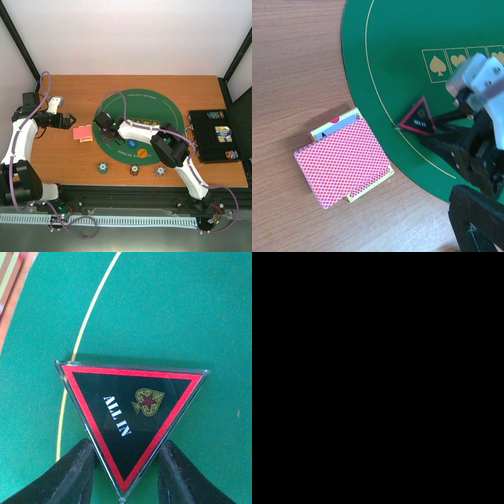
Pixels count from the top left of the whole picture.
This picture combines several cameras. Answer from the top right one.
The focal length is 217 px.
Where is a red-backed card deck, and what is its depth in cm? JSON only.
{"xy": [342, 166], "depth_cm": 23.2}
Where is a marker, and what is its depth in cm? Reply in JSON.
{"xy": [417, 117], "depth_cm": 29.7}
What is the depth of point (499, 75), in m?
0.192
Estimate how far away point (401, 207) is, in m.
0.273
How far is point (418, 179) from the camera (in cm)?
28.6
